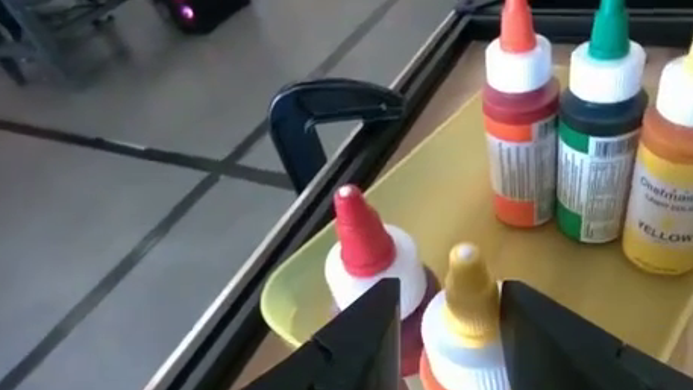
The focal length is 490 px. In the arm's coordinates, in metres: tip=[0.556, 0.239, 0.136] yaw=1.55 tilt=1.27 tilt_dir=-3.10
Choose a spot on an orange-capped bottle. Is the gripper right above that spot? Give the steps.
Orange-capped bottle: pixel (466, 352)
Going straight down, the gripper lands at: (459, 306)
Error right in the picture ≈ 0.000 m
Error up in the picture ≈ -0.005 m
Picture right, in the arm's axes = (cos(yaw), sin(yaw)) = (cos(1.55), sin(1.55)) = (0.021, 1.000)
Picture up, in the arm's axes = (-sin(yaw), cos(yaw)) = (-1.000, 0.021)
Move = error right × picture right + error up × picture up = 0.000 × (0.021, 1.000) + (-0.005) × (-1.000, 0.021) = (0.005, 0.000) m
Goal = tip + move = (0.556, 0.239) + (0.005, 0.000) = (0.561, 0.239) m
Distance to move = √(0.005² + 0.000²) = 0.005 m
Lined up (within 0.02 m)? 0.005 < 0.02, so yes
